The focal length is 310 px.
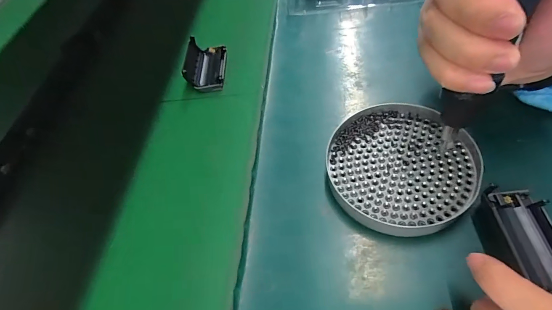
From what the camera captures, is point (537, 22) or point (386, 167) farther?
point (386, 167)

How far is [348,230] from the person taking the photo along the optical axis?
24.1cm

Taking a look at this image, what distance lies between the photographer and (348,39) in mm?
367

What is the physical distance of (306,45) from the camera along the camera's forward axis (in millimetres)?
377

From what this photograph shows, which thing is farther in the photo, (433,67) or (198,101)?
(198,101)

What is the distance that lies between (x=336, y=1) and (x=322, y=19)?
2.8cm

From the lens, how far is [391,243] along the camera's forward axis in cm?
23.0

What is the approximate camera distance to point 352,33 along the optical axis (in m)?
0.371

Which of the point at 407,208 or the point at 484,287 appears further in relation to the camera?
the point at 407,208

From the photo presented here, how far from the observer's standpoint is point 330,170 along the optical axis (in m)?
0.261

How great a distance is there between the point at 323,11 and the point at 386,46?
110 mm

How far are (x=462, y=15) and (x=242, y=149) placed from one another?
0.216m

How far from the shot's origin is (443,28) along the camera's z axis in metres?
0.174

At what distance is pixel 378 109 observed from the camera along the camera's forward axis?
0.909 feet

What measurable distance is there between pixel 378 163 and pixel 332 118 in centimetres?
6.9

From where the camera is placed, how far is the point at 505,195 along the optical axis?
22.6 cm

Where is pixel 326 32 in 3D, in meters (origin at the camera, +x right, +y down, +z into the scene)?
(0.063, -0.153, 0.385)

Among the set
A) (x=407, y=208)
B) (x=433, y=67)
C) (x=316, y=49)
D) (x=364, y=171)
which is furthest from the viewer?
(x=316, y=49)

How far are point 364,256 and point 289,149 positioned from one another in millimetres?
114

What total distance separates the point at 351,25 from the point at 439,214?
26.1cm

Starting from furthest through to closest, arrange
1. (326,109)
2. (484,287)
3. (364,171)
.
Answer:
1. (326,109)
2. (364,171)
3. (484,287)

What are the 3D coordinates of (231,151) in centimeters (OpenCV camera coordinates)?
(-4.6, -0.3, 32.2)

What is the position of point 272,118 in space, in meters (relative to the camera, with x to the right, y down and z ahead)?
(-0.003, -0.037, 0.310)
